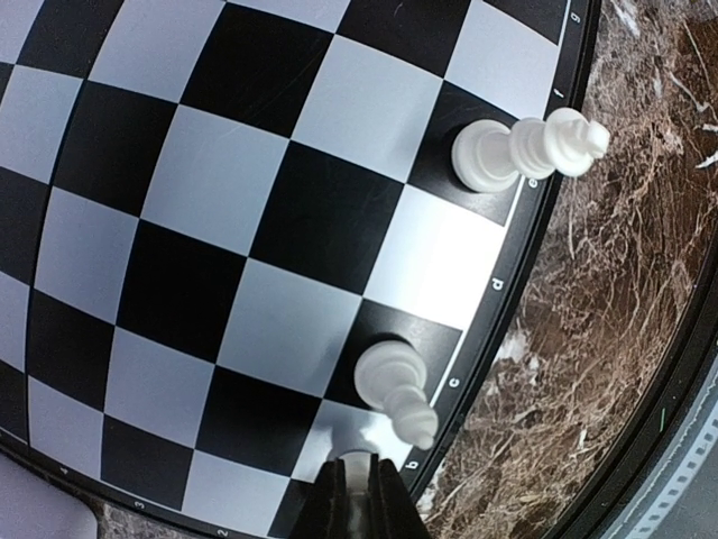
Input: Estimate the true distance between the surface at (x=574, y=407) and the surface at (x=93, y=358).
[a] 18.0 cm
[b] 12.5 cm
Output: [a] 18.0 cm
Input: I want to know how far the surface at (x=130, y=482) is from the camera.
[a] 10.4 cm
[b] 4.0 cm
[c] 6.5 cm
[d] 16.7 cm
Output: [a] 10.4 cm
Input: Looking at this photo, what's the depth of the surface at (x=89, y=390)?
[a] 9.7 cm
[b] 4.8 cm
Output: [a] 9.7 cm
